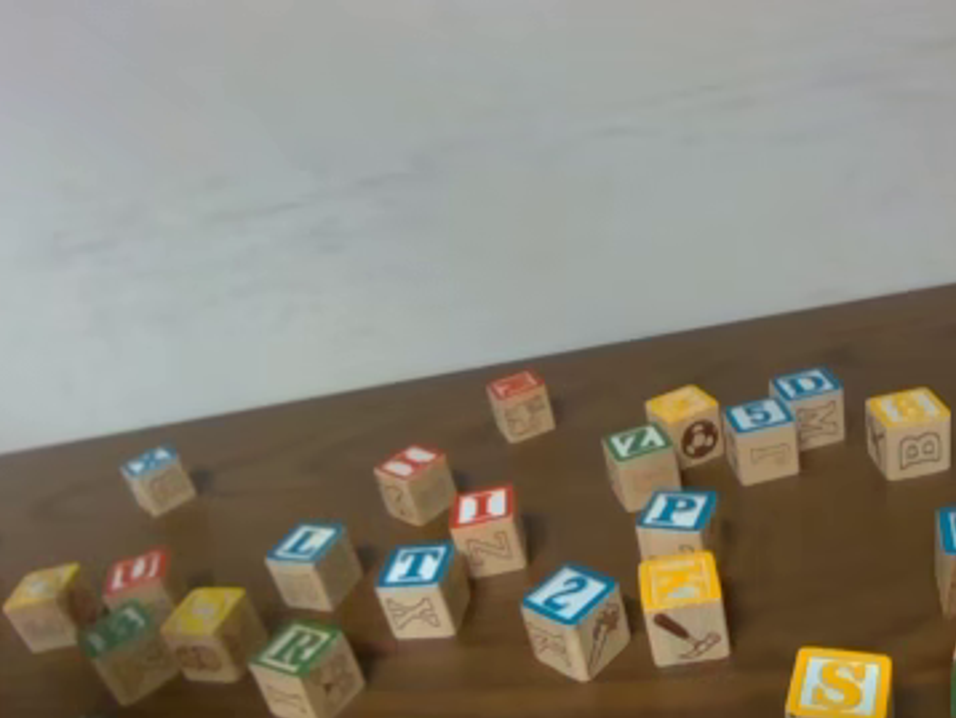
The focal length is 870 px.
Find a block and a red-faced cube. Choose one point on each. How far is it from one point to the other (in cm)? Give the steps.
Block: at (842, 679), depth: about 27.8 cm
Red-faced cube: at (487, 529), depth: about 40.2 cm
Gap in the image plane: about 13.1 cm
Depth gap = 40.2 - 27.8 = 12.4 cm
Straight-line distance = sqrt(gap in the image plane^2 + depth gap^2) = sqrt(13.1^2 + 12.4^2) = 18.0 cm
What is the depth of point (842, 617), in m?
0.345
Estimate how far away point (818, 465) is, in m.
0.438
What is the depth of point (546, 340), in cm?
62.5
